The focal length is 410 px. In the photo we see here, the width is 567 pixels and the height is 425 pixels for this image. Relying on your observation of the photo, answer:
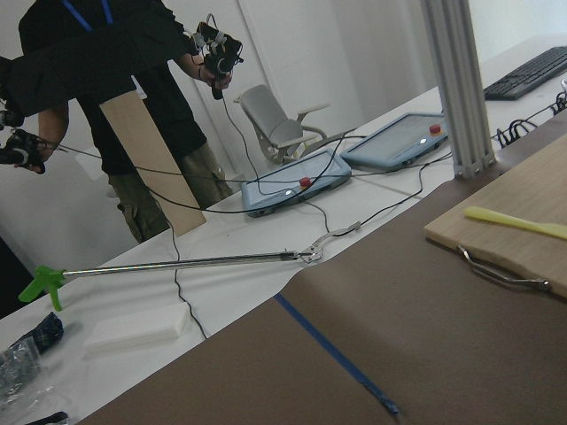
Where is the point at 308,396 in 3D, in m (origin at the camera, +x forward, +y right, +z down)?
(0.429, 0.026, 0.189)

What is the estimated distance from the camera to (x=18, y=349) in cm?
83.9

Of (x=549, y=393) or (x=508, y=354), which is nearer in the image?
(x=549, y=393)

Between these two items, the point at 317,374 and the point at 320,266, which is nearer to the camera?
the point at 317,374

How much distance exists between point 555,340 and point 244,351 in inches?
13.31

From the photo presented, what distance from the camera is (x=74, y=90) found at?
0.958 meters

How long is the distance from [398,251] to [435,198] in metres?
0.165

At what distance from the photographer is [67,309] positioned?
3.355 ft

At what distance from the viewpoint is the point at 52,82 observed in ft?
3.074

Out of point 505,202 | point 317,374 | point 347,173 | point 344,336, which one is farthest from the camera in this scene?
point 347,173

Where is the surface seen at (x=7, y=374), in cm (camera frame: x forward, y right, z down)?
(76.7, -51.8, 30.1)

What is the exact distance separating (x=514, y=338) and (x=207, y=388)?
1.107 ft

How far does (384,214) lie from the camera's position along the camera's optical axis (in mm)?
914

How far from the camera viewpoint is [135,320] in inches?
33.38

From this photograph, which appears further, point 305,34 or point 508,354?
point 305,34

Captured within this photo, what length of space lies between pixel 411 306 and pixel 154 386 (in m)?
0.332

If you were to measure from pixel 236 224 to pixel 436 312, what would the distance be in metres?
0.724

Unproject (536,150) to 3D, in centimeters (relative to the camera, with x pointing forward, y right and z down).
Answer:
(77.1, 47.3, -12.2)

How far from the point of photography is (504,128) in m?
1.029

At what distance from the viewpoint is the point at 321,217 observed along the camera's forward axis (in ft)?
3.290

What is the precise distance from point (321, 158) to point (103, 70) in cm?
63.4

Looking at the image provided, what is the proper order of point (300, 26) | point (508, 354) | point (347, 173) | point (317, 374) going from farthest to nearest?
1. point (300, 26)
2. point (347, 173)
3. point (317, 374)
4. point (508, 354)

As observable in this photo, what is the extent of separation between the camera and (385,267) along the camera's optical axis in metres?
0.588
